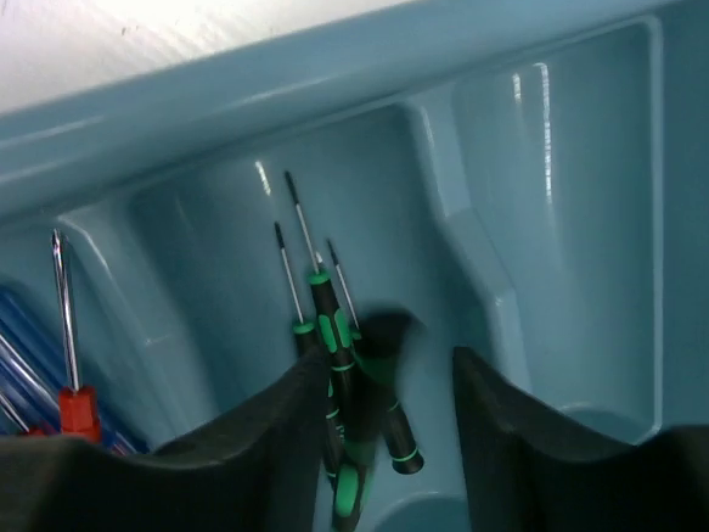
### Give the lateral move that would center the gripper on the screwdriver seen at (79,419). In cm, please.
left: 11.4

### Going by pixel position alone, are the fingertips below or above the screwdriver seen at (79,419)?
above

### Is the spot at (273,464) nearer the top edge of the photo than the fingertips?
no

